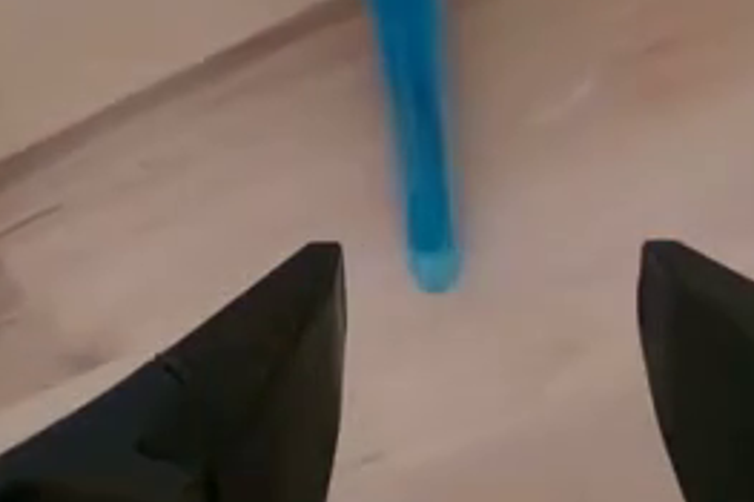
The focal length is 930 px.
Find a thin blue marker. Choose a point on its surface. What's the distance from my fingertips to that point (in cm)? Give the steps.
Where the fingertips would meet: pixel (500, 291), depth ~ 11.0 cm
Thin blue marker: pixel (402, 67), depth ~ 16.0 cm
Forward = object depth - fingertip depth = 16.0 - 11.0 = 5.0 cm
Right of the fingertips ~ -1.2 cm
Down from the fingertips ~ -3.0 cm
Straight-line distance = sqrt(forward**2 + right**2 + down**2) = sqrt(5.0**2 + (-1.2)**2 + (-3.0)**2) = 6.0 cm
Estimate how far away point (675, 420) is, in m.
0.095
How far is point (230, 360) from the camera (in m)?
0.074
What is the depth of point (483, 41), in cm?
16.6
